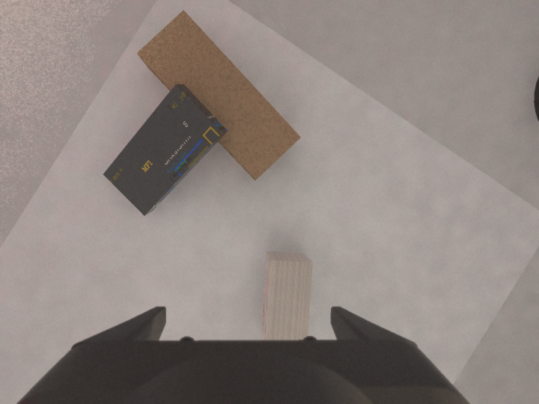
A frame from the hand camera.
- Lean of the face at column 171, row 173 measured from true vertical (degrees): 67
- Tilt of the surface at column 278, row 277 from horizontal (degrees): 0
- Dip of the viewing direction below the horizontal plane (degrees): 85
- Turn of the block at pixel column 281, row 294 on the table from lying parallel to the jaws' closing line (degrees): 87
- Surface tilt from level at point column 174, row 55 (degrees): 0
